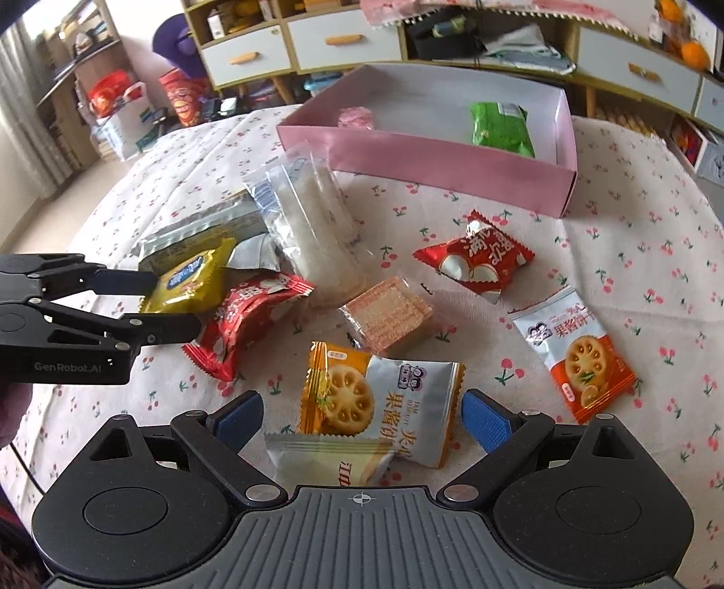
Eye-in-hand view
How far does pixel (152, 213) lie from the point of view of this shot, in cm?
30.9 cm

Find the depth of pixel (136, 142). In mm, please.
1303 mm

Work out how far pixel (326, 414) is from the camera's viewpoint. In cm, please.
14.7 cm

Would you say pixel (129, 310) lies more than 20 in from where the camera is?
no

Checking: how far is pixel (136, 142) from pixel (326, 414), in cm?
188.6 cm

